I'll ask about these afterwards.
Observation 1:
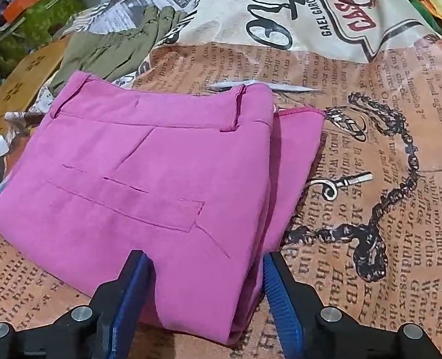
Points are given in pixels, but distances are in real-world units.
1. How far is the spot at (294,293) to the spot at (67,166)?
16.2 cm
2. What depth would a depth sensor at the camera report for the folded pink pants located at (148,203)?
14.4 cm
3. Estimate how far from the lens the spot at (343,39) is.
29.6 cm
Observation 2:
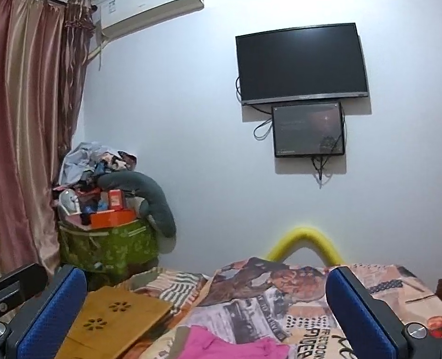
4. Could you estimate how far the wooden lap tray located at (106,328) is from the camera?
76.0 cm
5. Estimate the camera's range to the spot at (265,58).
155.5 cm
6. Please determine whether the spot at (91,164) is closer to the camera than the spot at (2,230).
nope
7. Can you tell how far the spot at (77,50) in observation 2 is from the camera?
197.9 cm
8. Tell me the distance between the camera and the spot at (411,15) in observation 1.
24.2 cm
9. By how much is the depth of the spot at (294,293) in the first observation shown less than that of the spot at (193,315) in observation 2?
71.6 cm
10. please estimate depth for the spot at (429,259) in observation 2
135.9 cm
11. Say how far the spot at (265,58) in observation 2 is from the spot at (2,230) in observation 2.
189.3 cm
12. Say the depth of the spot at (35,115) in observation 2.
171.7 cm
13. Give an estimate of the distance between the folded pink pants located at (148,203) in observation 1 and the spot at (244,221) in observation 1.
5.1 cm
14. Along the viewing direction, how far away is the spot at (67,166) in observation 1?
17.5 cm
